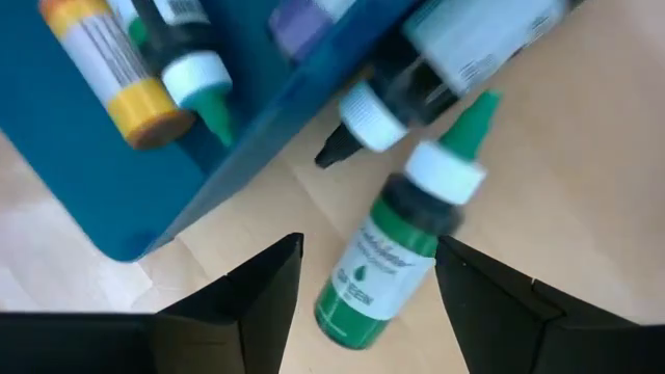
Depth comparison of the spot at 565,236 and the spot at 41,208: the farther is the spot at 41,208.
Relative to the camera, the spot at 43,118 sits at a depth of 0.148 m.
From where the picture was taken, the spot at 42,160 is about 0.138 m away.
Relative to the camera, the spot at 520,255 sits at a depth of 0.148 m.
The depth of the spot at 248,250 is 0.198 m.
